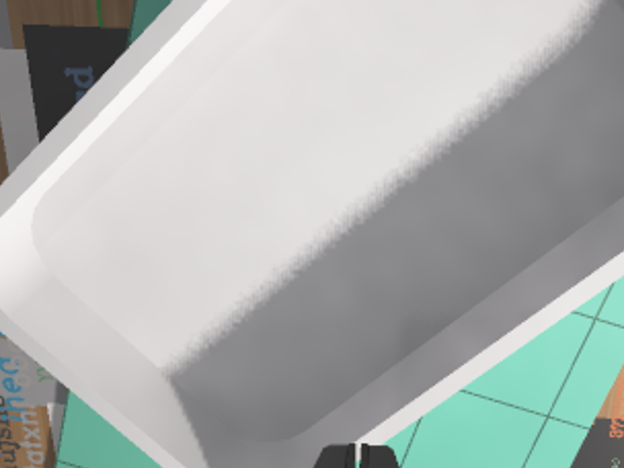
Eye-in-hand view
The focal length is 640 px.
Question: From where this photo was taken, how far away is the tray located at [376, 138]? Give it in inches. Round it. Tell me briefly.
Answer: It's 9 inches away.

Question: Does the camera see the spot at pixel [417, 466] at a greater distance than the spot at pixel [220, 161]? Return a boolean.
Answer: true

Question: How far is the tray located at [376, 138] to the spot at pixel [144, 278]? Give it in inches. Round it. Tell me briefly.
Answer: Roughly 4 inches.

Question: Tell me which of the spot at pixel [604, 144] and the spot at pixel [144, 278] is more distant from the lens. Tell me briefly.
Answer: That would be the spot at pixel [144, 278].

Question: For this image, determine the depth of the spot at pixel [17, 329]. Give it in inches. Round it. Tell me briefly.
Answer: It's about 10 inches away.

